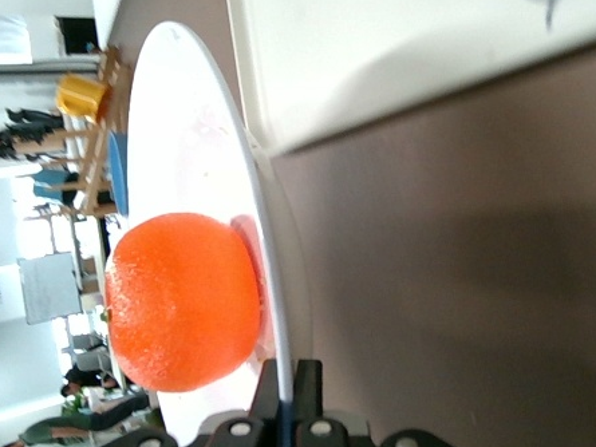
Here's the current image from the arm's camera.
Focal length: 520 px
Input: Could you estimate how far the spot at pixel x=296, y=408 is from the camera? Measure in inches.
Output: 5.2 inches
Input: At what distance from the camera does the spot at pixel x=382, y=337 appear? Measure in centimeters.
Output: 29.4 centimeters
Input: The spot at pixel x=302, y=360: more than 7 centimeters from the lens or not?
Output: yes
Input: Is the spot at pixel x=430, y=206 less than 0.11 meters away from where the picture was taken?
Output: no
